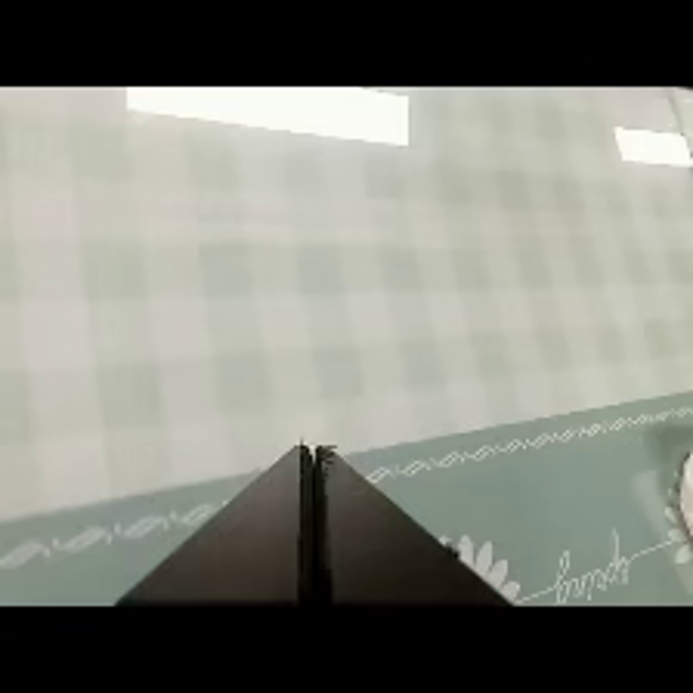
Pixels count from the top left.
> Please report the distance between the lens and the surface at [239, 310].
51.6 centimetres
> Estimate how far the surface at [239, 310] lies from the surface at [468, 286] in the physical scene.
22.2 centimetres
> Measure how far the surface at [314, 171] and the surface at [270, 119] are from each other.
5.2 centimetres
